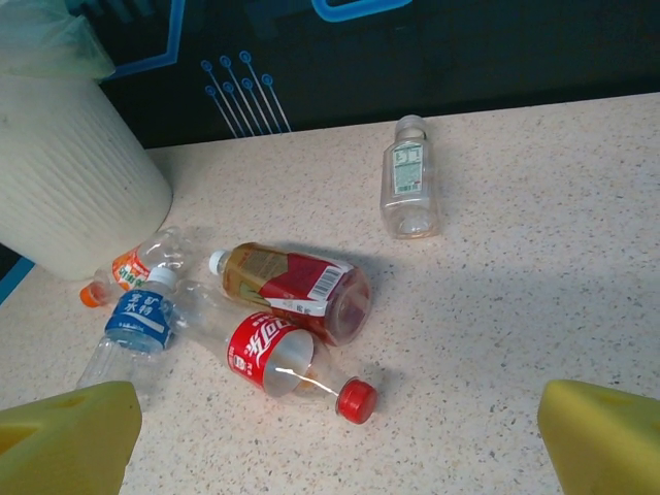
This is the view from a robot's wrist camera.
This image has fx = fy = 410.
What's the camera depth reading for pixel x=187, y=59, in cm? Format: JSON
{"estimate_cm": 61.2}
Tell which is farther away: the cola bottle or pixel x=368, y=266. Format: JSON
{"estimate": "pixel x=368, y=266"}
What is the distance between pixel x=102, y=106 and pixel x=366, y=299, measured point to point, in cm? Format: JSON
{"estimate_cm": 42.5}
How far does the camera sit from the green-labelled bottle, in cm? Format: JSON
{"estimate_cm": 39.5}
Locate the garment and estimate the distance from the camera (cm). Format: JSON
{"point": null, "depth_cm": null}
